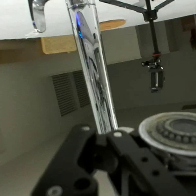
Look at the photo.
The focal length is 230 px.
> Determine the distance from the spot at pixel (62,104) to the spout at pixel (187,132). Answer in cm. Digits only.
698
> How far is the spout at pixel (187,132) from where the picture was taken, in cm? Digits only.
12
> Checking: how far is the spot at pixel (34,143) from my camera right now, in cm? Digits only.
602
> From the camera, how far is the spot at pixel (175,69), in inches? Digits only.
255
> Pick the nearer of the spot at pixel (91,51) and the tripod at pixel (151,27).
spot at pixel (91,51)
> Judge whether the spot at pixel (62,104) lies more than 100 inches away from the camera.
yep
